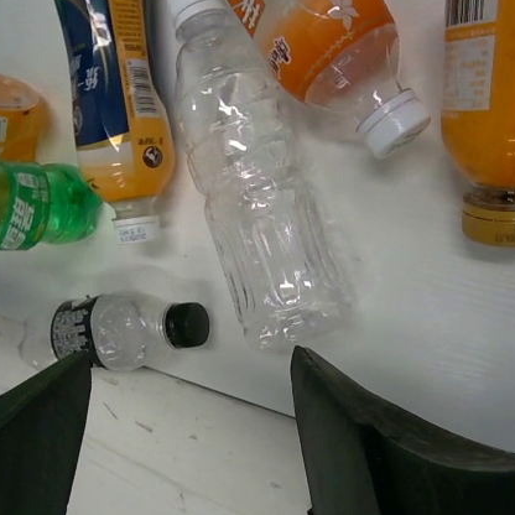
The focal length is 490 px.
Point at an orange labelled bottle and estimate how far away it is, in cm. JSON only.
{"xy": [121, 124], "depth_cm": 28.9}
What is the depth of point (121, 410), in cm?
41.1
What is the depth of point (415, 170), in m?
0.259
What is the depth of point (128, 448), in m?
0.417
